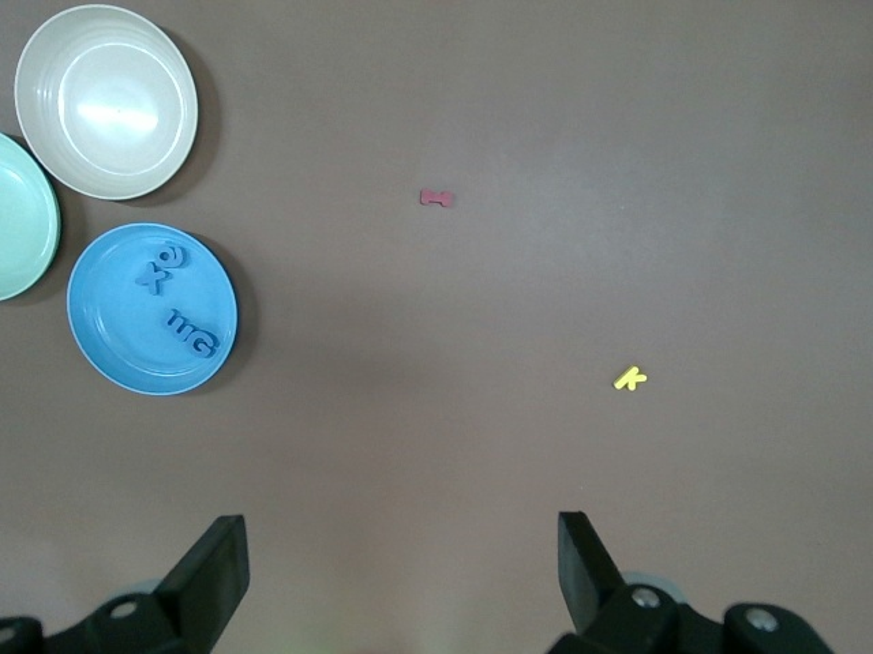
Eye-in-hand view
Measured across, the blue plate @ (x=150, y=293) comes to 19.2 cm.
